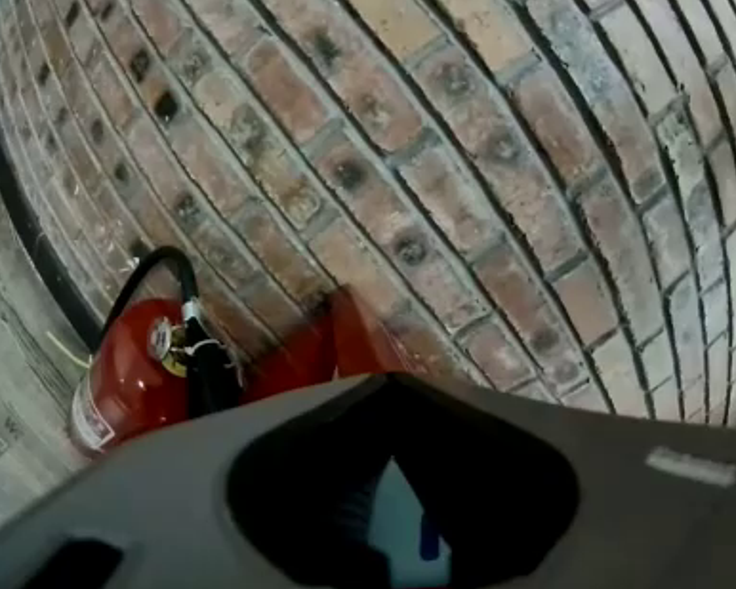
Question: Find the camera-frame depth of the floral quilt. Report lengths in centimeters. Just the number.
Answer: Not in frame.

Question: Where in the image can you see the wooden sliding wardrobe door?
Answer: Wooden sliding wardrobe door not visible.

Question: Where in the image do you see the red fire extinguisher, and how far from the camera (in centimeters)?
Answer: 138,384, 22.2 centimeters

